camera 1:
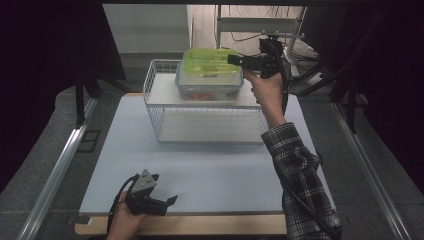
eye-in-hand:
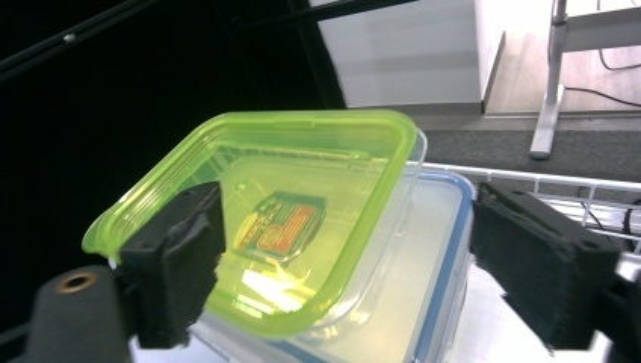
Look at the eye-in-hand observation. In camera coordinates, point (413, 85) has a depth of one hundred seventy-one centimetres.
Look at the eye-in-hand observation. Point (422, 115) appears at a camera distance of one hundred seventy-seven centimetres.
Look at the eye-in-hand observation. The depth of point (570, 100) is one hundred forty-eight centimetres.
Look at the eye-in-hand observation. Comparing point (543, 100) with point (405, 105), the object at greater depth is point (405, 105).
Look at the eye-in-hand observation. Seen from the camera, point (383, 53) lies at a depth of one hundred sixty-five centimetres.
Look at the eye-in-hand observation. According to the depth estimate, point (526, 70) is one hundred seventy-four centimetres from the camera.
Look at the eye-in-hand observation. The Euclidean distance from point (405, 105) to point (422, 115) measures eleven centimetres.
